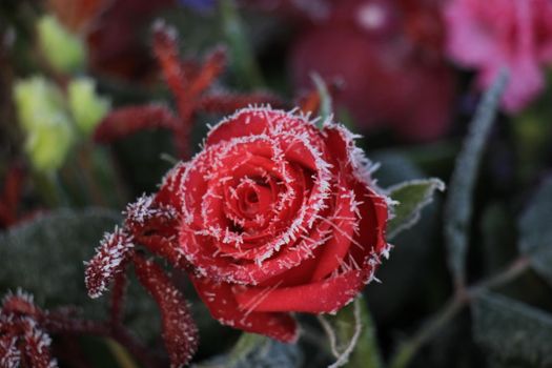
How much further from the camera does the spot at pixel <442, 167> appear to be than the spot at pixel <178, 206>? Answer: 16.7cm.
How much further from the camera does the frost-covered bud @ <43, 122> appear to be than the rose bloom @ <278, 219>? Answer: 9.6cm.
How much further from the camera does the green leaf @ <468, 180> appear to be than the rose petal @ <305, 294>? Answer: 8.3cm.
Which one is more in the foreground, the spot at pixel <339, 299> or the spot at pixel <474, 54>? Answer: The spot at pixel <339, 299>.
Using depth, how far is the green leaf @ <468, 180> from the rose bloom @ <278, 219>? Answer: 9.9cm.
